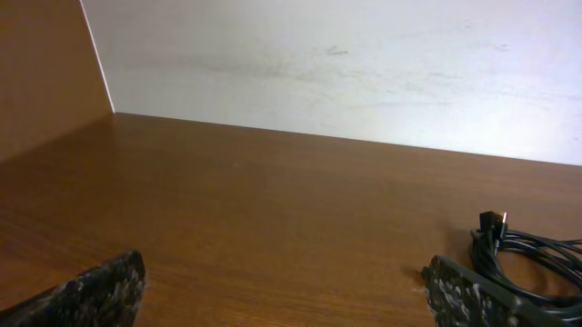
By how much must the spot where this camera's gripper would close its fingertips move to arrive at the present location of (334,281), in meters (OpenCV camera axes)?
(0.045, 0.087, 0.209)

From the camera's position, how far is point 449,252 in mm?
344

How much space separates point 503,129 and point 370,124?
24.4cm

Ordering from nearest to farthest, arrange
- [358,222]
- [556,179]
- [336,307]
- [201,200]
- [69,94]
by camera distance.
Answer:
[336,307]
[358,222]
[201,200]
[556,179]
[69,94]

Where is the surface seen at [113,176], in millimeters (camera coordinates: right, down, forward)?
(-281, 20, 462)

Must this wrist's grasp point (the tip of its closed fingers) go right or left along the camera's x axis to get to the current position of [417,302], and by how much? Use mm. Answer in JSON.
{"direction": "right", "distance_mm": 124}

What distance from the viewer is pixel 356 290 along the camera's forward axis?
29.5cm

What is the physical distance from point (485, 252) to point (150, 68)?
0.68 metres

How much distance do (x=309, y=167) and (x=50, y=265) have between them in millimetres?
363

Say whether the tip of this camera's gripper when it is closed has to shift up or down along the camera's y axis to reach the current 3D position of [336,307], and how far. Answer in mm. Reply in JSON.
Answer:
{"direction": "down", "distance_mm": 102}

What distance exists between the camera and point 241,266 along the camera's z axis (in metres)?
0.32

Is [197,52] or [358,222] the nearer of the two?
[358,222]

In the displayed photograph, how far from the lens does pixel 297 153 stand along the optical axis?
21.86 inches

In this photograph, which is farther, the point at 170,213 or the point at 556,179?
the point at 556,179

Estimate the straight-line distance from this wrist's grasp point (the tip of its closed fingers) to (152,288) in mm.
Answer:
251

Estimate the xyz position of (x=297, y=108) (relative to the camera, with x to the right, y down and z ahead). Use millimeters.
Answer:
(13, -116, 617)

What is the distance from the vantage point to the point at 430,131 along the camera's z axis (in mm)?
582

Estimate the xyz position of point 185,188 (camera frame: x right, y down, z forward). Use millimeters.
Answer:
(-157, 36, 440)

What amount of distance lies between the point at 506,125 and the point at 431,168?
0.18m

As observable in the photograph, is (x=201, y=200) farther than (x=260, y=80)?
No

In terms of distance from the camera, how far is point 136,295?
0.295ft

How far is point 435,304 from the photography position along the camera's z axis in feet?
0.30

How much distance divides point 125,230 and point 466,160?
57.5 cm

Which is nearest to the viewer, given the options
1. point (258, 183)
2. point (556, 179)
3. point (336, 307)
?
point (336, 307)

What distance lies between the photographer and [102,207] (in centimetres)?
39.5

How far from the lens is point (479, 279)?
7.5 centimetres

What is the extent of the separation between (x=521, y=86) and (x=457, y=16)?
0.17 metres
